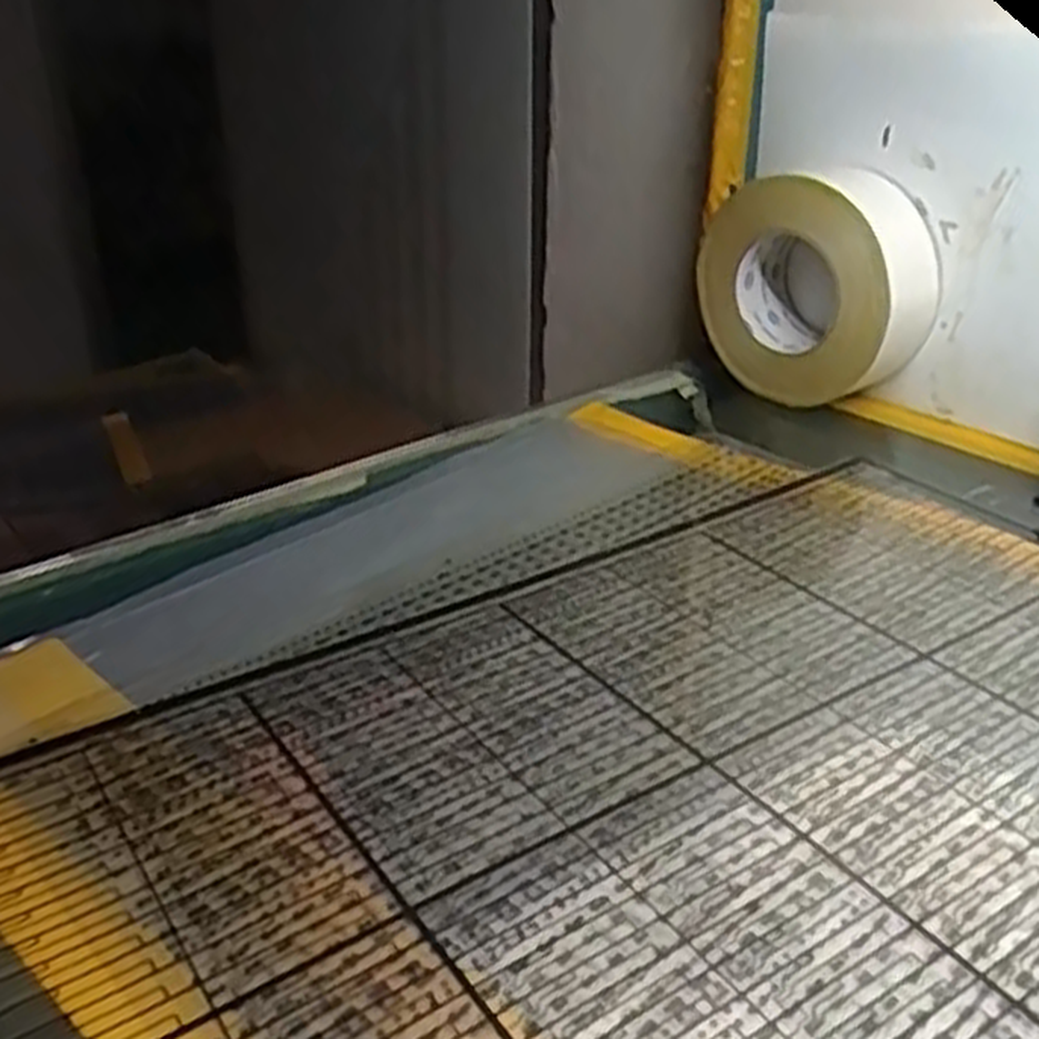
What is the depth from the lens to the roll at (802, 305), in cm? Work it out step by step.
Opposite edges: (695, 283), (940, 283)
Physical size across the line of sight: about 15.6 cm
Size in pixels = 940 - 695 = 245 px
Focal length: about 1100 px
Distance = focal length * physical size / size in pixels = 1100 * 15.6 / 245 = 70.0 cm
